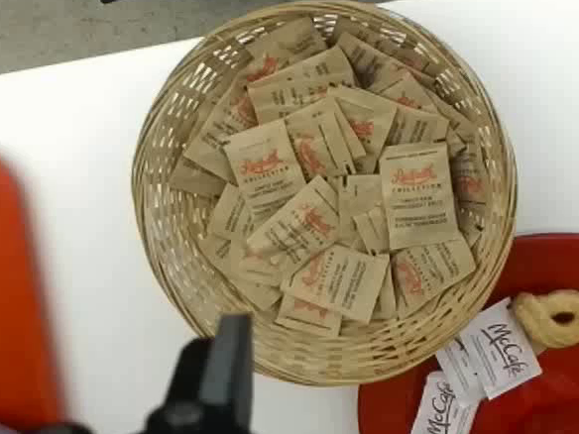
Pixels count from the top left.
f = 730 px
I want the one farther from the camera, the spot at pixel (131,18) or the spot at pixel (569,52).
the spot at pixel (131,18)

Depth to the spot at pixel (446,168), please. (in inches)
17.0 inches

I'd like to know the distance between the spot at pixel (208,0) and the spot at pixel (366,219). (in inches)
40.8 inches

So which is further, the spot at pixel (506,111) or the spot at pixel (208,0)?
the spot at pixel (208,0)

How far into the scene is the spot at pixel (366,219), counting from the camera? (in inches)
17.9 inches

